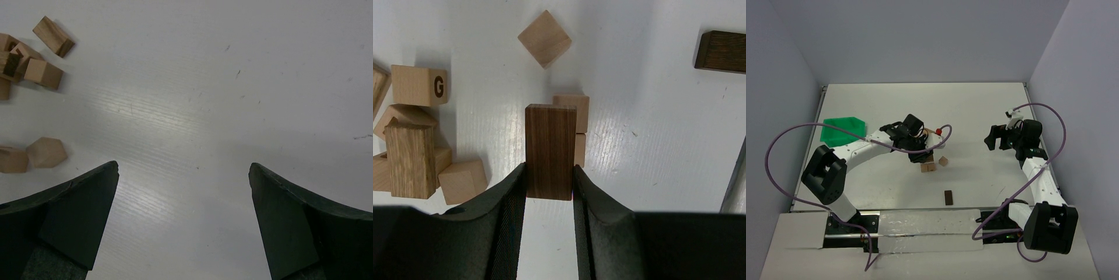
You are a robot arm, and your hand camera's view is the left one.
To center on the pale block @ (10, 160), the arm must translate left.
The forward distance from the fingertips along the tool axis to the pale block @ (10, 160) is 8 cm.
